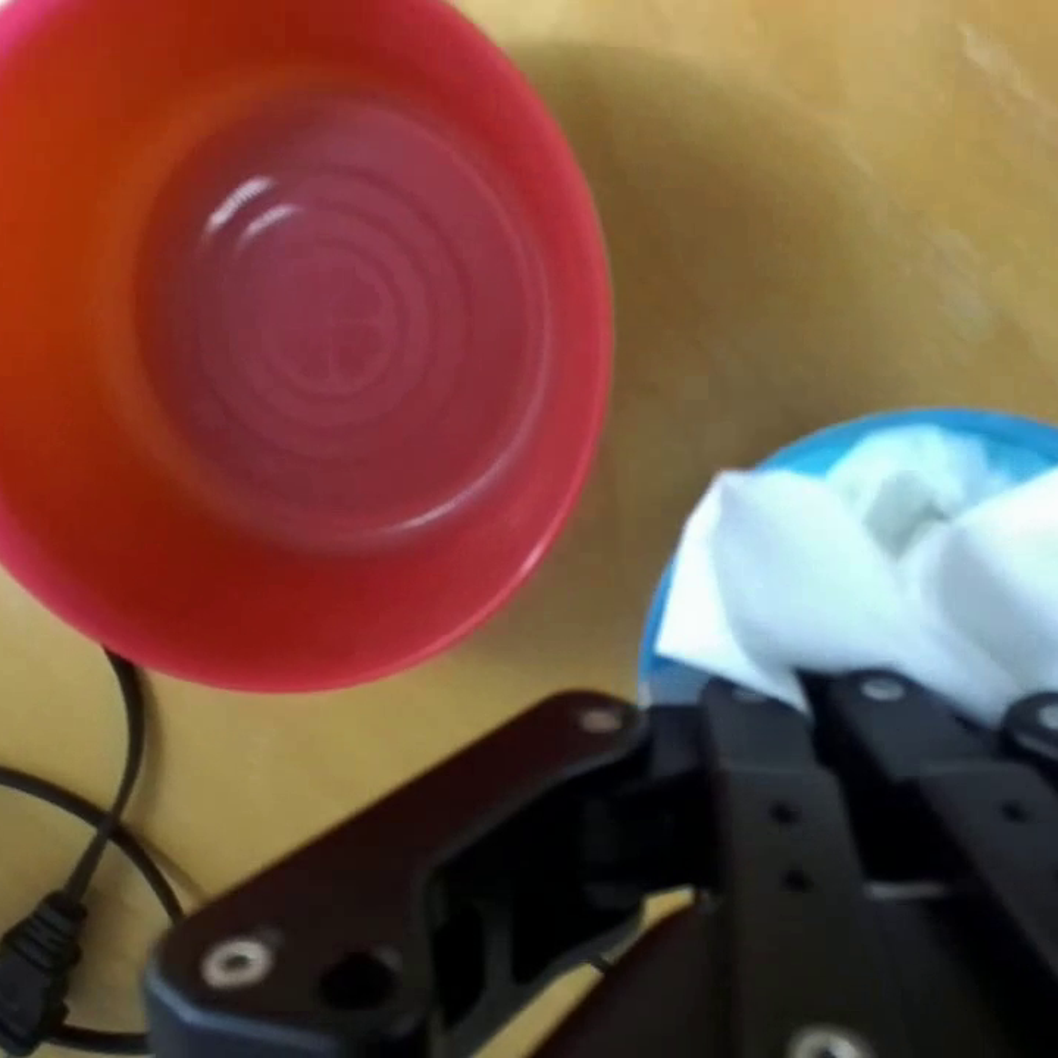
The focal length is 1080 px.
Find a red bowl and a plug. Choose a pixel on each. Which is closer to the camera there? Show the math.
Red bowl: at (253, 332), depth ≈ 21.6 cm
Plug: at (11, 997), depth ≈ 25.6 cm
Depths: 21.6 < 25.6
Closer to the camera: red bowl
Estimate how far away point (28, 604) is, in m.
0.249
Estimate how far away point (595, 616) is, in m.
0.232
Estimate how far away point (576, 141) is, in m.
0.208
